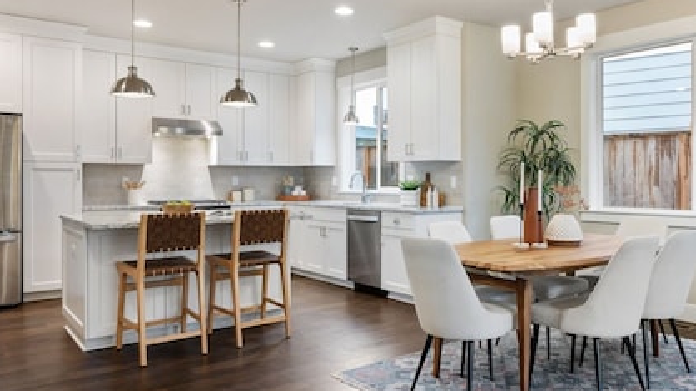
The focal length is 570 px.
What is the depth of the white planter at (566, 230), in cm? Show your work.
Endpoints: (545, 232), (583, 232)
True span ≈ 24.0 cm
Span in the image = 583 - 545 = 38 px
Distance = focal length * true span / span in the image = 570 * 24.0 / 38 = 360.0 cm
